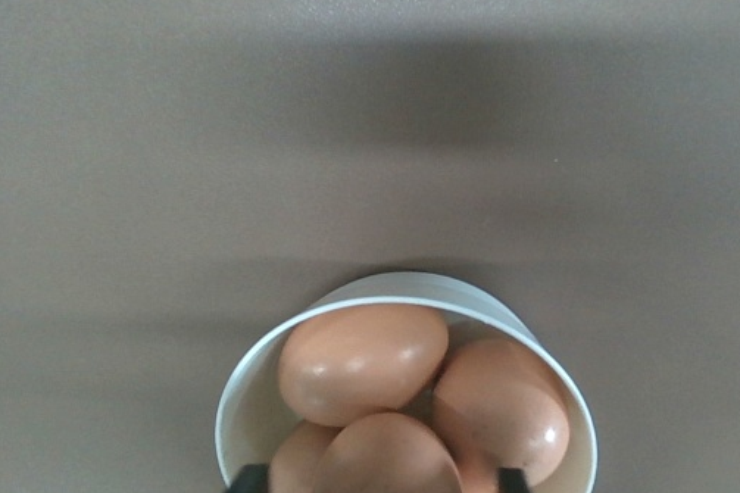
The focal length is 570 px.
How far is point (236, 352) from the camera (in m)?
0.216
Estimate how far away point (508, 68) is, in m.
0.169
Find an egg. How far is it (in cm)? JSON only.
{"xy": [353, 362], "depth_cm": 16.9}
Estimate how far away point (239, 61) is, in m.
0.173
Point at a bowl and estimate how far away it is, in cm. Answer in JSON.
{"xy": [255, 418], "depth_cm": 19.1}
